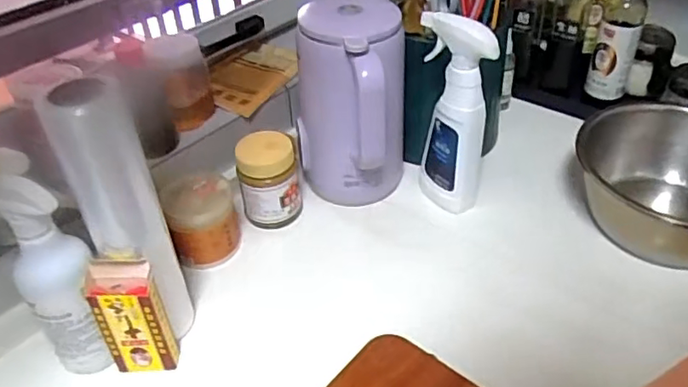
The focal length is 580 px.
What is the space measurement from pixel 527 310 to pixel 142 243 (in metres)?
0.440

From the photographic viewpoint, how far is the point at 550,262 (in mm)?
715

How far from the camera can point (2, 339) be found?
65.1cm

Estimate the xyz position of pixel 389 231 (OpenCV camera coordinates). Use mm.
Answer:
(60, 50, 767)

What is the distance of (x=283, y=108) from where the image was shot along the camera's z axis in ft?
2.809

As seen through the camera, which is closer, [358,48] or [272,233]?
[358,48]

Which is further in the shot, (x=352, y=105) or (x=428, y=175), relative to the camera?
(x=428, y=175)

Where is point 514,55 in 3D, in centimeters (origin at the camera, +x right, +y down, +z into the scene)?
(28.5, -23.0, 94.9)

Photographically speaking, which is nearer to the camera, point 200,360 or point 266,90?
point 200,360

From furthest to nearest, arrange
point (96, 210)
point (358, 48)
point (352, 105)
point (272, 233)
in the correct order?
point (272, 233)
point (352, 105)
point (358, 48)
point (96, 210)

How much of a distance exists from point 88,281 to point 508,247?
1.569 ft

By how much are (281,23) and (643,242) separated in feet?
2.103

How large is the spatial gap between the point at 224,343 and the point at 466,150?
369mm

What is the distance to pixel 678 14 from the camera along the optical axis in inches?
39.60

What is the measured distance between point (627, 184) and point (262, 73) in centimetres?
56.4

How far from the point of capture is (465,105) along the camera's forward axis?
0.687 metres

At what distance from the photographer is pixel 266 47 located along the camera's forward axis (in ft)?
3.072

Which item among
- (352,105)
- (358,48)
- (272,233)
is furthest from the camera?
(272,233)

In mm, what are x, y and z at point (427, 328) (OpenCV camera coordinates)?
(99, 160, 698)

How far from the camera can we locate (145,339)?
59.6cm

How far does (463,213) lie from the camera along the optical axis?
2.562 feet

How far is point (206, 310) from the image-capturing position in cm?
70.6

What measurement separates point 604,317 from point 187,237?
50.4 cm
